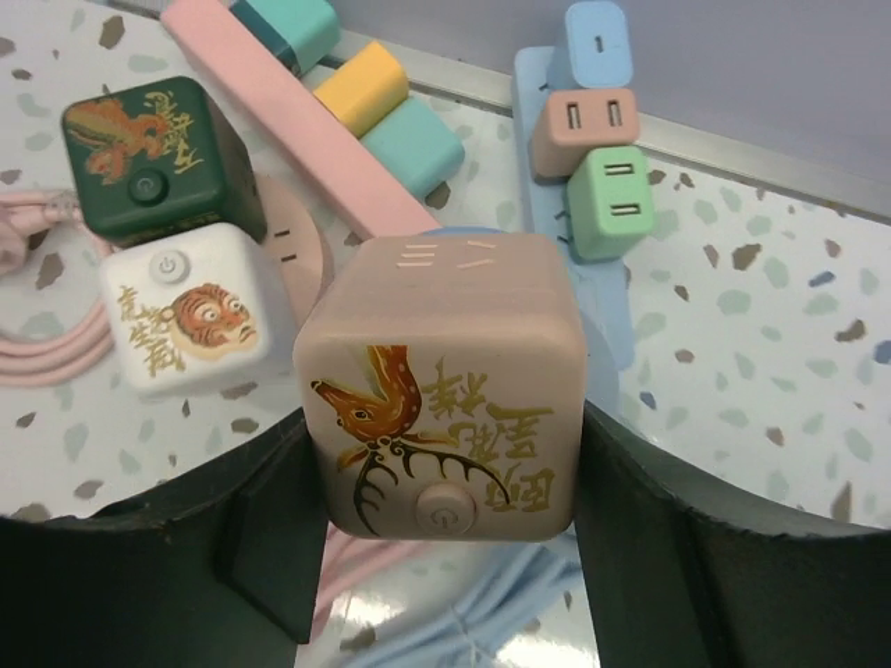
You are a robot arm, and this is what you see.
> If the image were flipped top-to-bottom, would the blue power strip at (597,312) lie to the right or left of the dark green cube plug at (146,153)?
right
> If the aim is to nudge the blue power strip at (597,312) so it ends up further from the pink power strip at (284,103), should the gripper contact the blue power strip at (597,312) on its left or right side from the camera's perspective?
left
> After rotating the image 180 degrees, does the pink power strip at (284,103) appear to the left of the dark green cube plug at (146,153)?
yes
> If a background remover erased everything farther away than the nearer of the pink power strip at (284,103) and the tan cube plug at (440,375), would the pink power strip at (284,103) be erased?
yes
> Which of the white cube plug at (181,312) or the tan cube plug at (440,375) would a right-to-left scan of the image pass over first?
the tan cube plug
> Turning the picture 90 degrees anticlockwise into portrait, which half would hold the white cube plug at (181,312), the bottom or top?
bottom
